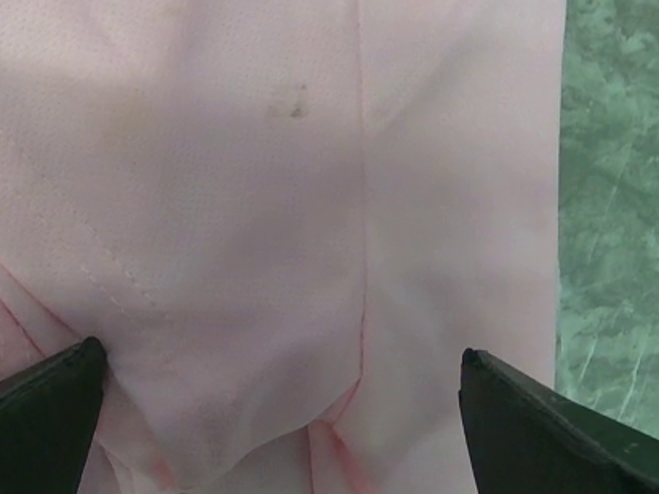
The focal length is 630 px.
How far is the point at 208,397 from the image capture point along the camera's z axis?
15.1 cm

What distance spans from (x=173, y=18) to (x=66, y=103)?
1.24 inches

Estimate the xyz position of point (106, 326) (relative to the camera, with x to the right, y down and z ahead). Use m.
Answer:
(-0.052, 0.019, 0.144)

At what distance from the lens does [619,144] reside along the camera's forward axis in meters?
0.213

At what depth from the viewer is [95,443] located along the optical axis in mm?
151

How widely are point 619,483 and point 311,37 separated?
0.410 feet

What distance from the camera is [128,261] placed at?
14.2 cm

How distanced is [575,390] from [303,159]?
0.418 ft

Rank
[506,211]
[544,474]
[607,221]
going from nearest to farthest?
[544,474]
[506,211]
[607,221]

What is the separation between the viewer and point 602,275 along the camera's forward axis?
214mm

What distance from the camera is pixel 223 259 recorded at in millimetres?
151

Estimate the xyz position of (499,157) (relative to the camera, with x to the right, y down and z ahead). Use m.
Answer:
(0.049, -0.026, 0.186)

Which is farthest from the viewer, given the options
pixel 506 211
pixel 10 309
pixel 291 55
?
pixel 506 211

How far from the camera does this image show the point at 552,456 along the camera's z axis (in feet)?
0.303

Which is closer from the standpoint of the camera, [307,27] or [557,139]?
[307,27]

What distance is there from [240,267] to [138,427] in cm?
4.7

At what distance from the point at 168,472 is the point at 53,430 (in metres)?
0.044

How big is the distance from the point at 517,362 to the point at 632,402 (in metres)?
0.062

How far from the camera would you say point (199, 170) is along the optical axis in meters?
0.149

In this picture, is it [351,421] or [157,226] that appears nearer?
[157,226]

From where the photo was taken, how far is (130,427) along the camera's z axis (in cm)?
15.0

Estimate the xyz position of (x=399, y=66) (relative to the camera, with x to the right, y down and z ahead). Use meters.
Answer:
(0.018, -0.048, 0.171)

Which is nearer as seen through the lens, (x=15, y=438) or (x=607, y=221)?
(x=15, y=438)
